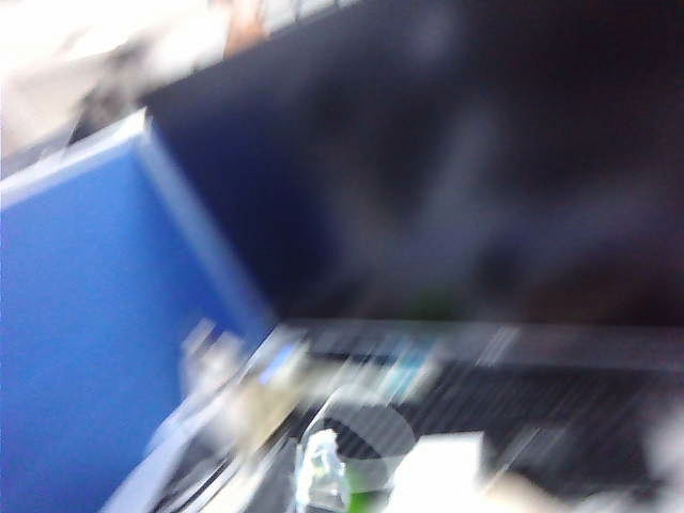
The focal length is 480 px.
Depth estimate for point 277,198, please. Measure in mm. about 509 millimeters
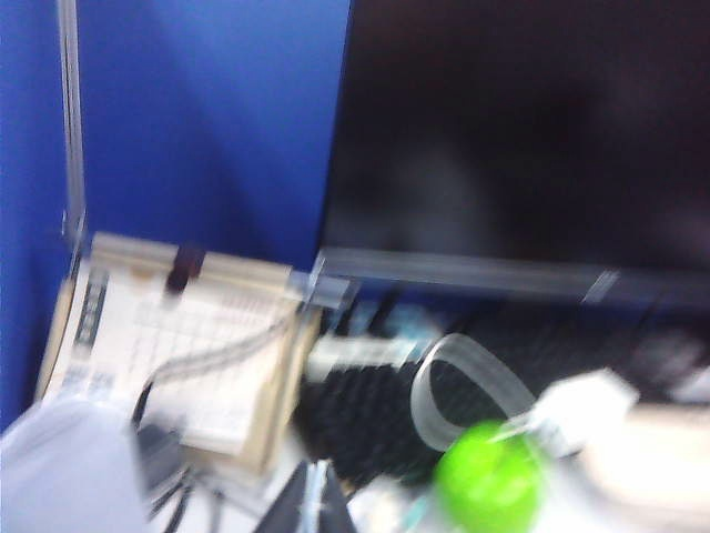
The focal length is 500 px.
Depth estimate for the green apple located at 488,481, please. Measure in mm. about 363 millimeters
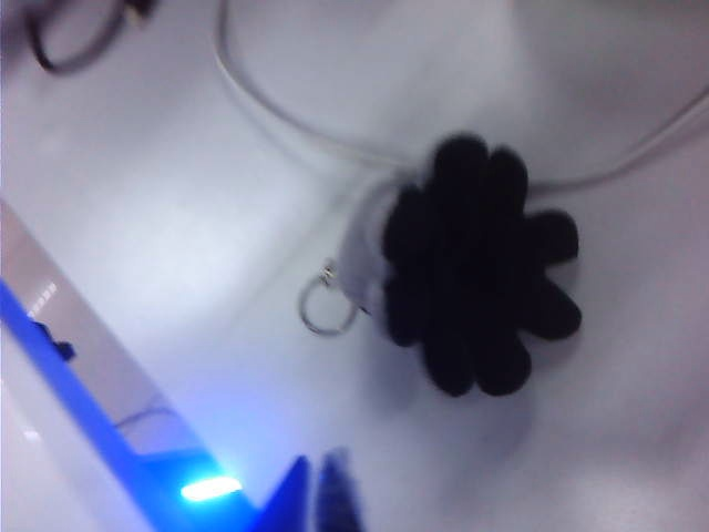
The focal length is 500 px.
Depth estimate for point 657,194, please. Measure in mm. about 180 millimeters
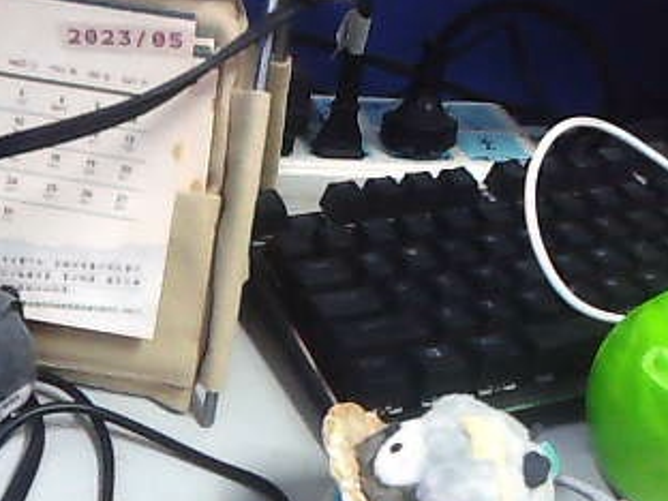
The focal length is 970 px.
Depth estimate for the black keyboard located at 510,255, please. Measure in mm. about 413 millimeters
